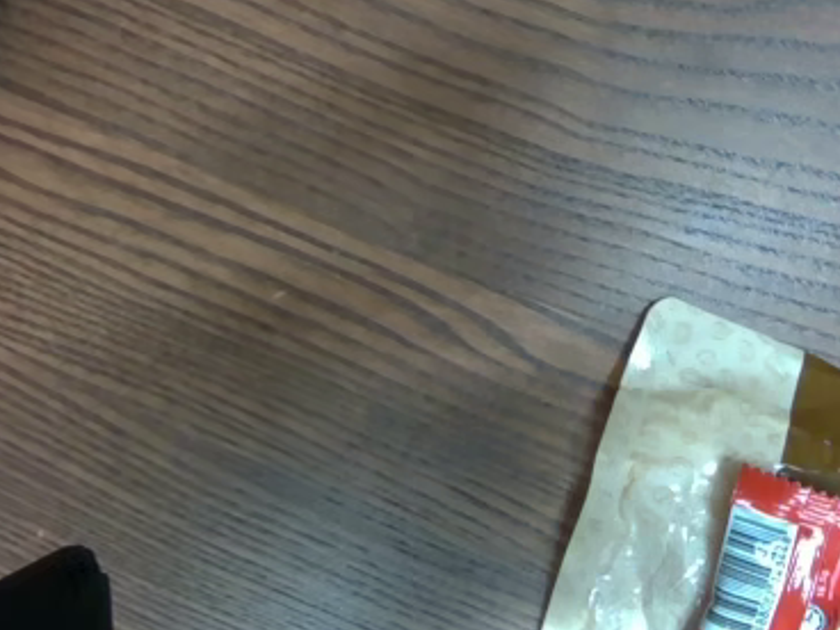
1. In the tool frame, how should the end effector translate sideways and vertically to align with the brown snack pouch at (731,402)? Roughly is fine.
63 millimetres to the right / 30 millimetres down
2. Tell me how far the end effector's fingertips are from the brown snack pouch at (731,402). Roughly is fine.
117 millimetres
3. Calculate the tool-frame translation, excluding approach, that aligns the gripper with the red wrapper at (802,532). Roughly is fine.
73 millimetres to the right / 46 millimetres down
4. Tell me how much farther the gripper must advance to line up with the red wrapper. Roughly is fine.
63 millimetres
